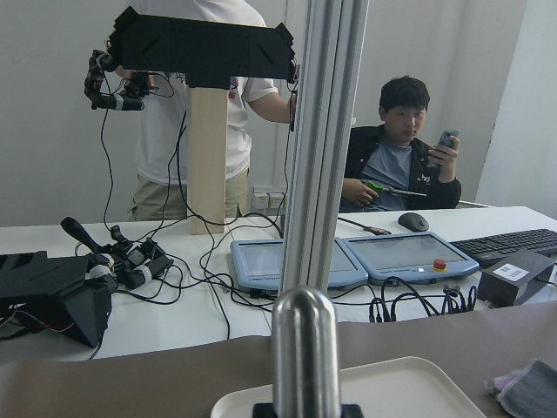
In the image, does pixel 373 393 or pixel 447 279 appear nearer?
pixel 373 393

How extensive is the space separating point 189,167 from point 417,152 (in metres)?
1.065

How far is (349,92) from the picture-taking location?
454 millimetres

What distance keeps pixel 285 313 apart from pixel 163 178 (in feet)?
4.246

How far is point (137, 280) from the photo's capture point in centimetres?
85.6

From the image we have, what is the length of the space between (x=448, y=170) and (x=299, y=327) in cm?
157.8

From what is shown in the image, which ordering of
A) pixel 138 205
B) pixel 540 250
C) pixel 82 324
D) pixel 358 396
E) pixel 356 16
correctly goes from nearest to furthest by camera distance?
pixel 356 16, pixel 358 396, pixel 82 324, pixel 540 250, pixel 138 205

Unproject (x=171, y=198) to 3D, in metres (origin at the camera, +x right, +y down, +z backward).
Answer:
(-0.364, -0.042, -1.366)

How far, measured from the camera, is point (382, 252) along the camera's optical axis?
1.056m

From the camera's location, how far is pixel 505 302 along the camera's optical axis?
887 millimetres

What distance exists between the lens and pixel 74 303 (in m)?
0.628

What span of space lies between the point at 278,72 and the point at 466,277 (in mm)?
695

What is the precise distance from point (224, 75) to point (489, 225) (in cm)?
99.6

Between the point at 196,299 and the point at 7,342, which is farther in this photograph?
the point at 196,299

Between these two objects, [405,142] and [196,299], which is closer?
[196,299]

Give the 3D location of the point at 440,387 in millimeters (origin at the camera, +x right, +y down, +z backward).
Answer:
(208, 227, -520)

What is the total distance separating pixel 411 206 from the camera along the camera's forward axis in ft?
5.515

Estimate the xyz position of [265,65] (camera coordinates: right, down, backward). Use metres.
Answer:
(-0.033, -0.364, -1.012)

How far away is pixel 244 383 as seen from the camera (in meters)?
0.503

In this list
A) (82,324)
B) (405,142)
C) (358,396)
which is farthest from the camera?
(405,142)

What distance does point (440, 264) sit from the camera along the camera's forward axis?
3.187 ft

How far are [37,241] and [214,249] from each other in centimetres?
44.0

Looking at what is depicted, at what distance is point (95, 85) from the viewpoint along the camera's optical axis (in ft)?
3.368
